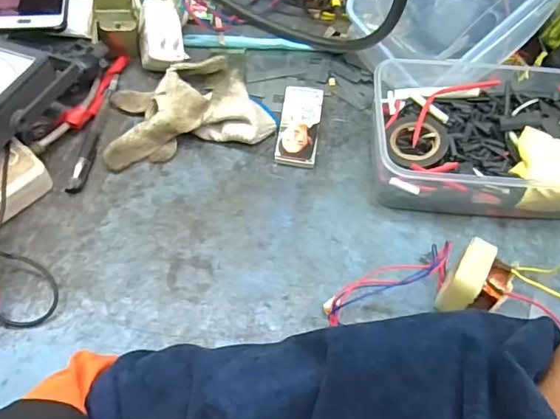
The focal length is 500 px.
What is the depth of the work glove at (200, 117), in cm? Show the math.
Opposite edges: (102, 153), (272, 119)
Actual span ≈ 16.6 cm
Apparent span = √((272 - 102)² + (153 - 119)²) = 173 px
Distance = focal length × actual span / apparent span = 500 × 16.6 / 173 = 48.0 cm
